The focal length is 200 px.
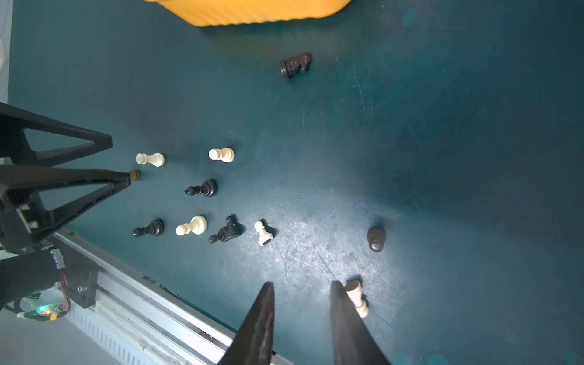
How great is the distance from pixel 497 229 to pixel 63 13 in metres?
0.675

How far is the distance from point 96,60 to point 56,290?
372 millimetres

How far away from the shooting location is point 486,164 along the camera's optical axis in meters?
0.164

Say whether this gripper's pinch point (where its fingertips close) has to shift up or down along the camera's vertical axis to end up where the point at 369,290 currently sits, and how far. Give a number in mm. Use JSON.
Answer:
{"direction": "down", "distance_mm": 48}

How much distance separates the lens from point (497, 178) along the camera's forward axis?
0.161 m

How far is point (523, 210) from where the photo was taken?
15.6cm

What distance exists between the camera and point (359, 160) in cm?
19.6

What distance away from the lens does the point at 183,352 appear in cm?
27.5

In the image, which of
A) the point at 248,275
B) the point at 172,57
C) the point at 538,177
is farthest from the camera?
the point at 172,57

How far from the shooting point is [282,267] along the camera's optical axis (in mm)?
226

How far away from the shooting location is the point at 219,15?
0.218 m

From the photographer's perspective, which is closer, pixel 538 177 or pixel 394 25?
pixel 538 177

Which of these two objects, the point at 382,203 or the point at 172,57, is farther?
the point at 172,57

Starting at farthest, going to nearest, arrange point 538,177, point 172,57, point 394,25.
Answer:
1. point 172,57
2. point 394,25
3. point 538,177

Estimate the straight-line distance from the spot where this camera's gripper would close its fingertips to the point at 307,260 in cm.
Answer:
12.5

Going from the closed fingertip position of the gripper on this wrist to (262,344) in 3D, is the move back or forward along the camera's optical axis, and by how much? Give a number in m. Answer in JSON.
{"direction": "back", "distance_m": 0.021}

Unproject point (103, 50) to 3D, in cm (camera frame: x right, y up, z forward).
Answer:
(-30.4, 19.1, 32.4)

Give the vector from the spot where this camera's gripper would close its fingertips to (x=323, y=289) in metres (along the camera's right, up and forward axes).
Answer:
(0.028, -0.054, 0.115)

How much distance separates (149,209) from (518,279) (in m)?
0.408

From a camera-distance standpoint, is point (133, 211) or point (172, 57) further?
point (133, 211)

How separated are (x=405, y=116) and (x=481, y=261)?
0.417ft

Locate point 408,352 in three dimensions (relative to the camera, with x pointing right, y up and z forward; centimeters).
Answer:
(10.3, -14.6, 18.5)

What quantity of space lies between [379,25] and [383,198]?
14.9 centimetres

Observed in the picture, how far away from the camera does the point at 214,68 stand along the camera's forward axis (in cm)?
25.2

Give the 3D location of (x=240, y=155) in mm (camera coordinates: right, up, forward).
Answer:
(-64, 26, 241)

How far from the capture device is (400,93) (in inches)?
7.23

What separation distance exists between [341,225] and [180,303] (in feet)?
0.804
